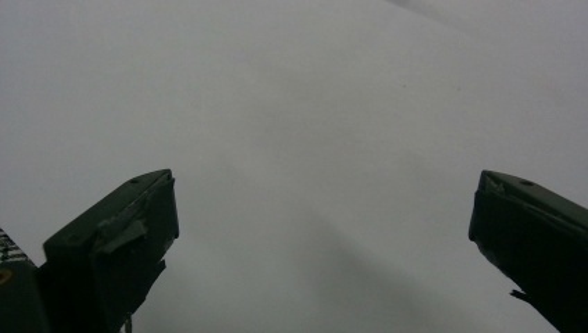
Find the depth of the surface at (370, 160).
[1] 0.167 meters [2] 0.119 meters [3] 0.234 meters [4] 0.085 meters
1

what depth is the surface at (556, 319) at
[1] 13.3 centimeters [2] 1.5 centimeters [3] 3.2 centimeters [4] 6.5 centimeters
4

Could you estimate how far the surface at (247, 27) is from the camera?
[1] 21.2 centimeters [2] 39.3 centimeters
1

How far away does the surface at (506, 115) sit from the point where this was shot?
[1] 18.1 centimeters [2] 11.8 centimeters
1

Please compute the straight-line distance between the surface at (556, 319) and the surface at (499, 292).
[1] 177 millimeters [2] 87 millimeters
2

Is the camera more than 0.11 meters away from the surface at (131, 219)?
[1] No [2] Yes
1

